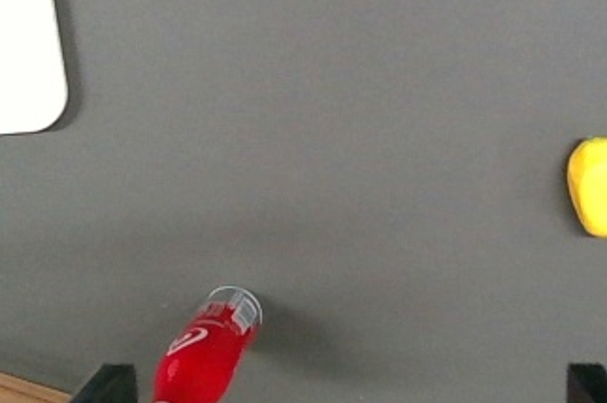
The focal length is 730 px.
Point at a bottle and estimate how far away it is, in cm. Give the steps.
Position in the image: (195, 373)
Edge pixels: (165, 356), (225, 389)
Apparent size = √((225 − 165)² + (389 − 356)²) = 68 px
True size ≈ 5.0 cm
Distance = focal length × true size ÷ apparent size = 730 × 5.0 ÷ 68 = 53.7 cm
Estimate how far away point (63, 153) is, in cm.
61.4
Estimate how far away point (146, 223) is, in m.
0.623
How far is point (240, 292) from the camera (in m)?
0.630
